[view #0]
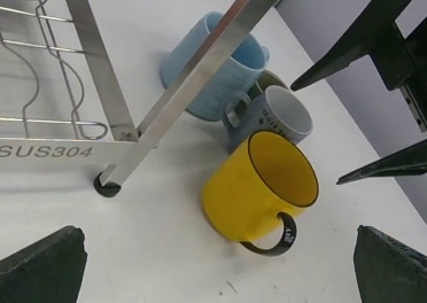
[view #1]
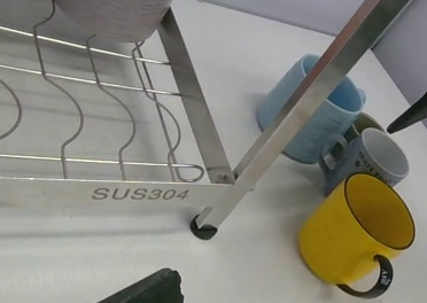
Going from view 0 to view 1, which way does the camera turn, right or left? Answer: Left.
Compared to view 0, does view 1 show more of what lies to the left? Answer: Yes.
